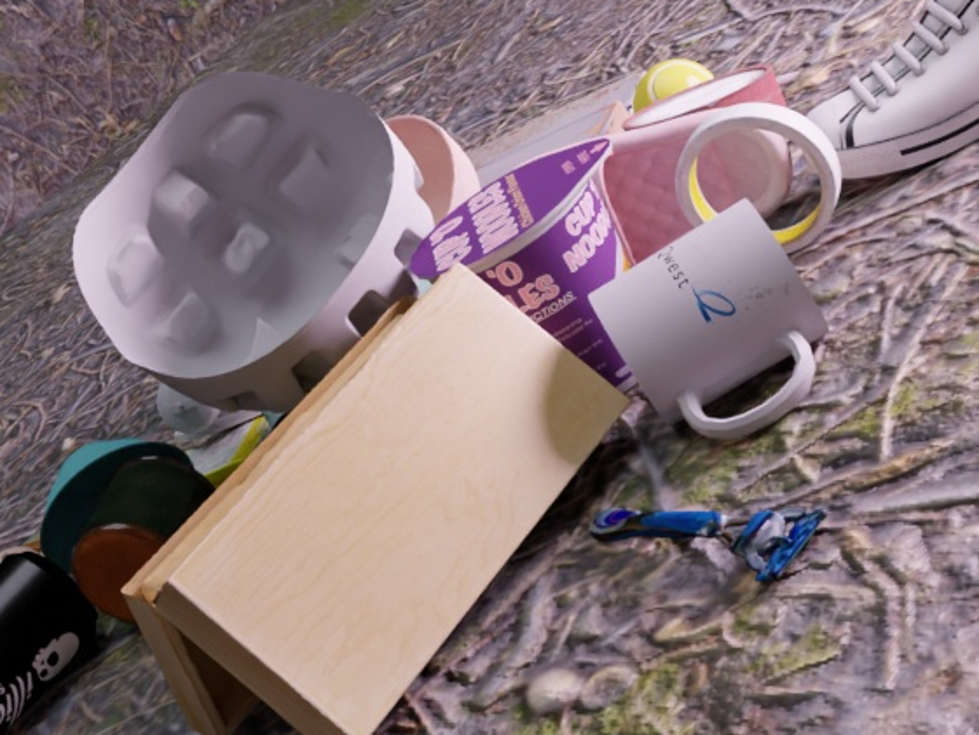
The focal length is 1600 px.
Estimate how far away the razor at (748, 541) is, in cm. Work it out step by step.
Edge pixels: (590, 529), (820, 529)
Actual span across the view ≈ 10.8 cm
Span in the image = 820 - 590 = 230 px
Distance from the camera = focal length · actual span / span in the image = 1600 · 10.8 / 230 = 75.1 cm
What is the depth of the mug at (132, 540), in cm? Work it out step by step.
Edge pixels: (189, 461), (97, 609)
Actual span across the view ≈ 11.7 cm
Span in the image = √((189 - 97)² + (609 - 461)²) = 174 px
Distance from the camera = focal length · actual span / span in the image = 1600 · 11.7 / 174 = 107.6 cm
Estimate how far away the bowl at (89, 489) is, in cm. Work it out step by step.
Edge pixels: (42, 551), (172, 445)
Actual span across the view ≈ 12.0 cm
Span in the image = √((172 - 42)² + (551 - 445)²) = 168 px
Distance from the camera = focal length · actual span / span in the image = 1600 · 12.0 / 168 = 114.3 cm
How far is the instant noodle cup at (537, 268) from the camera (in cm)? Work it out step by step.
Edge pixels: (610, 140), (612, 386)
Actual span across the view ≈ 14.5 cm
Span in the image = √((612 - 610)² + (386 - 140)²) = 246 px
Distance from the camera = focal length · actual span / span in the image = 1600 · 14.5 / 246 = 94.3 cm
